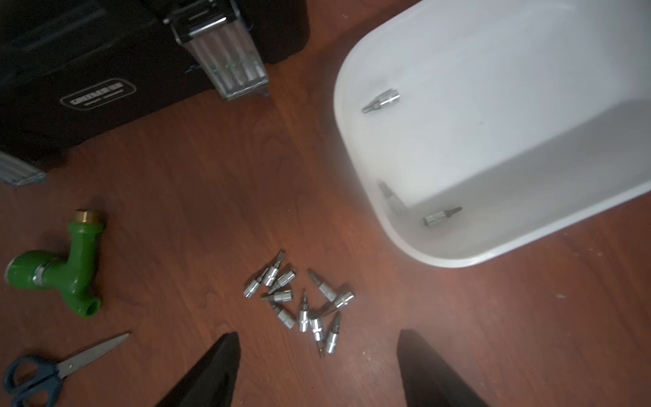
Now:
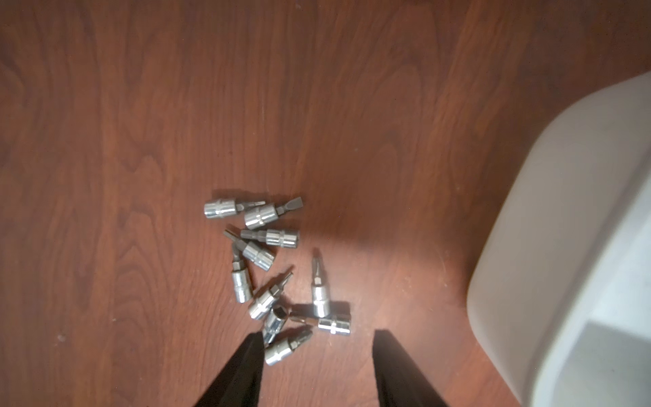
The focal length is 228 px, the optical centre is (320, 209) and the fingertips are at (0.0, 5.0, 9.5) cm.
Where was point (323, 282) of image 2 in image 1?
[321, 281]
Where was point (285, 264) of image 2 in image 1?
[299, 289]
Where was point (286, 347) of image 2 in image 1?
[333, 334]
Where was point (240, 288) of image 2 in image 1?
[286, 320]
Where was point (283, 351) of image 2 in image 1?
[333, 338]
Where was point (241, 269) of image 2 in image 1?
[280, 310]
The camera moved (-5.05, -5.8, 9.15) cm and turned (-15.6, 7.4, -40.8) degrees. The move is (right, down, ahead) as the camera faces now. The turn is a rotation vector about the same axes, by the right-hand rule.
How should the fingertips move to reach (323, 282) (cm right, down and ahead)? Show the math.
Match in image 1: (321, 281)
Lens distortion: small
Corrected for the turn = (321, 281) rotated by (15.6, -7.4, 40.8) degrees = (269, 196)
Shift in y = 196 - 282 = -86 px
Pixels from centre = 196 - 209 = -13 px
Depth = (focal length * move down - pixels from centre * move ahead) / shift = (228 * (-5.8) - (-13) * 9.15) / (-86) = (-1322.4 - (-118.95)) / (-86) = -1203.45 / (-86) = 14.0 cm
Right of the camera ~ 0.1 cm
Down from the camera ~ 4.2 cm
Offset = (right, down, depth) - fingertips = (0.1, 4.2, 14.0) - (0.0, 5.0, 9.5) = (0.1, -0.8, 4.5) cm
If I closed now, would that point be between the fingertips? no
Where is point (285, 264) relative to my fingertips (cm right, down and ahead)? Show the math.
Match in image 1: (299, 289)
Lens distortion: small
Corrected for the turn = (299, 289) rotated by (15.6, -7.4, 40.8) degrees = (246, 188)
Shift in y = 188 - 264 = -76 px
Pixels from centre = 188 - 209 = -21 px
Depth = (focal length * move down - pixels from centre * move ahead) / shift = (228 * (-5.8) - (-21) * 9.15) / (-76) = (-1322.4 - (-192.15)) / (-76) = -1130.25 / (-76) = 14.9 cm
Right of the camera ~ -2.3 cm
Down from the camera ~ 3.4 cm
Offset = (right, down, depth) - fingertips = (-2.3, 3.4, 14.9) - (0.0, 5.0, 9.5) = (-2.3, -1.6, 5.4) cm
If I closed now, would that point be between the fingertips? no
